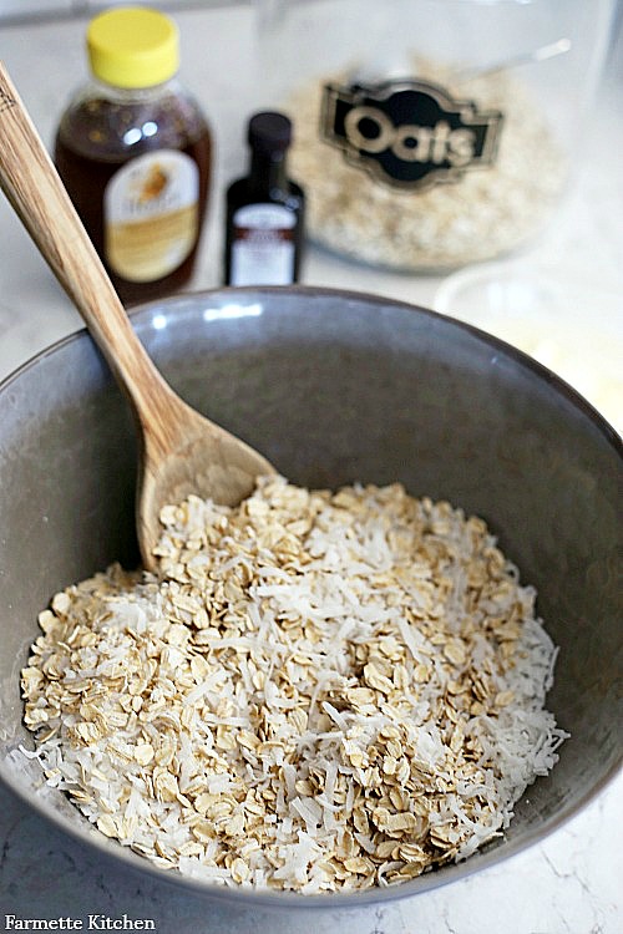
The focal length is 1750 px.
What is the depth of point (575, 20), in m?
1.035
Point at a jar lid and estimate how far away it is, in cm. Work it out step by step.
Position in the image: (132, 46)
Edges: (87, 42), (178, 51)
Size in the image = √((178 - 87)² + (51 - 42)²) = 91 px
Actual size ≈ 4.9 cm
Distance = focal length × actual size / size in the image = 1750 × 4.9 / 91 = 94.2 cm
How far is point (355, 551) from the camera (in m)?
0.857
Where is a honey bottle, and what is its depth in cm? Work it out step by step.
Position in the image: (137, 155)
Edges: (125, 8), (150, 299)
Size in the image = √((150 - 125)² + (299 - 8)²) = 292 px
Actual size ≈ 16.0 cm
Distance = focal length × actual size / size in the image = 1750 × 16.0 / 292 = 95.9 cm
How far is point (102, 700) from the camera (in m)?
0.779
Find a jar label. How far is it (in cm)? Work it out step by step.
Position in the image: (409, 131)
Edges: (323, 117), (496, 146)
Size in the image = √((496 - 323)² + (146 - 117)²) = 175 px
Actual size ≈ 10.0 cm
Distance = focal length × actual size / size in the image = 1750 × 10.0 / 175 = 100.0 cm
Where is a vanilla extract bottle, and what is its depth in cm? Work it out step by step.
Position in the image: (266, 211)
Edges: (261, 284), (272, 111)
Size in the image = √((272 - 261)² + (284 - 111)²) = 173 px
Actual size ≈ 9.5 cm
Distance = focal length × actual size / size in the image = 1750 × 9.5 / 173 = 96.1 cm
